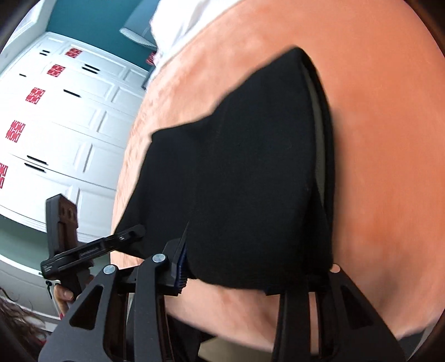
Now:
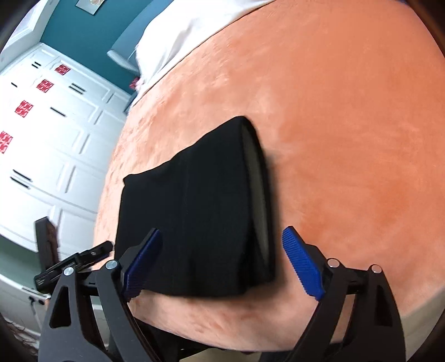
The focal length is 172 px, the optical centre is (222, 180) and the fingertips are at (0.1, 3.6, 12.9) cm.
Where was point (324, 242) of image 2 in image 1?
[397, 236]
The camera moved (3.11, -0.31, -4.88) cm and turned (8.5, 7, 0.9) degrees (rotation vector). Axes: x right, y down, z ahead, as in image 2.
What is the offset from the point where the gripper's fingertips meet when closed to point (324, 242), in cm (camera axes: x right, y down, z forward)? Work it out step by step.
In image 1: (397, 236)
Lens distortion: too large to triangulate
Estimated depth ≈ 13.3 cm
Right of the camera ≈ 9.5 cm
Down from the camera ≈ 5.7 cm
From the fingertips = (right, down, depth) − fingertips = (9.5, 5.7, 13.3) − (0.1, 3.6, 12.9) = (9.4, 2.1, 0.4) cm
Between the fingers? no
